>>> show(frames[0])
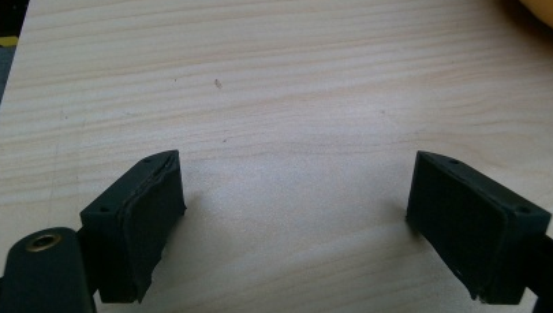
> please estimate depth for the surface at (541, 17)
~136 mm
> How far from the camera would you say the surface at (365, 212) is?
~103 mm
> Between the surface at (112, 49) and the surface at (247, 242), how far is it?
~112 mm
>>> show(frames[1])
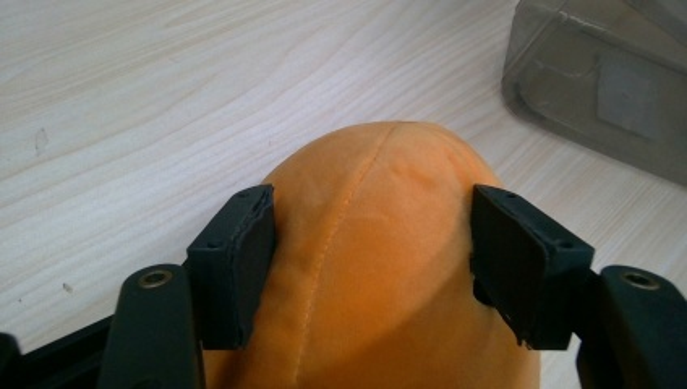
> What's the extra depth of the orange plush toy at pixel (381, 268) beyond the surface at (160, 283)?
~24 mm
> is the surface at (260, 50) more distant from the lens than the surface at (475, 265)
Yes
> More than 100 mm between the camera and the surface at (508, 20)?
Yes
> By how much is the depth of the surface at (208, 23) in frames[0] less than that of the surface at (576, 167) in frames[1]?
96 mm
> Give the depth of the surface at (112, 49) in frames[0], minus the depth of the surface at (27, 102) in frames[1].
-55 mm
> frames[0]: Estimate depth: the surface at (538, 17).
~137 mm
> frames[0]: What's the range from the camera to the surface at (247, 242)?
~98 mm
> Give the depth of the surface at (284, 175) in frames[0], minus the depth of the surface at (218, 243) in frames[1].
37 mm
